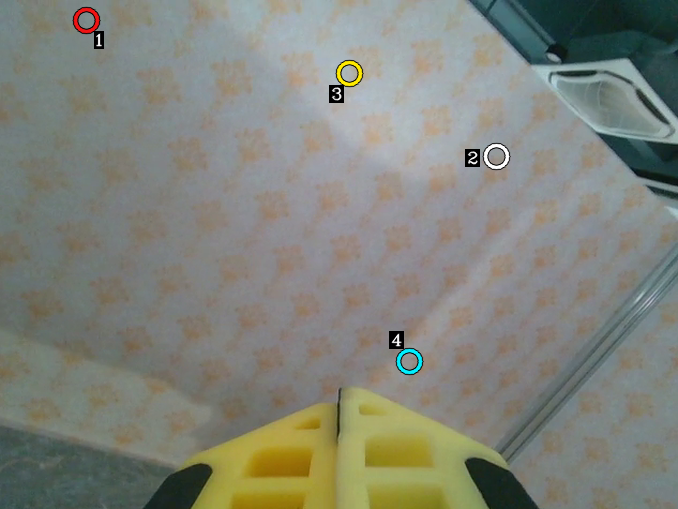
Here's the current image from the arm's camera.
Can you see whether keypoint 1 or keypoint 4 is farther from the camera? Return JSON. {"value": "keypoint 4"}
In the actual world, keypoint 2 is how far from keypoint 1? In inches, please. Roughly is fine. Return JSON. {"value_in": 24}
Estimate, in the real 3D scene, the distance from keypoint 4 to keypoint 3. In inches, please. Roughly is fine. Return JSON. {"value_in": 21}
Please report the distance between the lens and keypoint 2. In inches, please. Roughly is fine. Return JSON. {"value_in": 28}
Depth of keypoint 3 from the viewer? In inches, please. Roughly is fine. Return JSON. {"value_in": 24}
